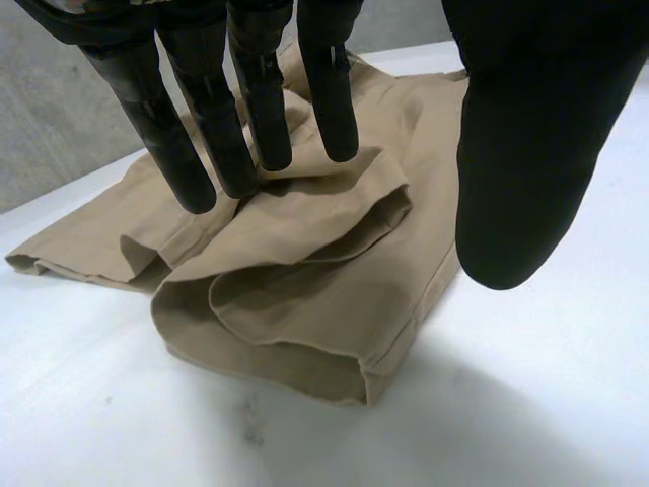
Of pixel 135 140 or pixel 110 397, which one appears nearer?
pixel 110 397

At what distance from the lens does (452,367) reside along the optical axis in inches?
6.46

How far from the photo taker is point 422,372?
16.5 cm

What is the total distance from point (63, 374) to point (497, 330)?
0.230 metres

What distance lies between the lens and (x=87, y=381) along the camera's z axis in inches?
8.27

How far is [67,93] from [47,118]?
0.166 ft

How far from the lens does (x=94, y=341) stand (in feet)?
0.785

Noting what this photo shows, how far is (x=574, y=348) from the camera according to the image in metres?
0.161

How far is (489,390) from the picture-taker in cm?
15.3

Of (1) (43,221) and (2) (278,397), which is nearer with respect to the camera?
(2) (278,397)

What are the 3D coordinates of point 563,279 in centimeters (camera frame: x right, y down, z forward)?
(11.6, 1.6, 19.3)

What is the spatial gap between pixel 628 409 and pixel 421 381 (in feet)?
0.232

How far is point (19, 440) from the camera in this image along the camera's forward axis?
0.187 metres

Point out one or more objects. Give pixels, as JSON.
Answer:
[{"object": "leg hem", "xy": [295, 335]}]

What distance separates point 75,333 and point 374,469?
212 mm

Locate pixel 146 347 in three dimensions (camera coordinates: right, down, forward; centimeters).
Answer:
(-10.0, 5.7, 22.2)

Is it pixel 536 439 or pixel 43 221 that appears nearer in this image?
pixel 536 439

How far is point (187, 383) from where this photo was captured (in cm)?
19.2
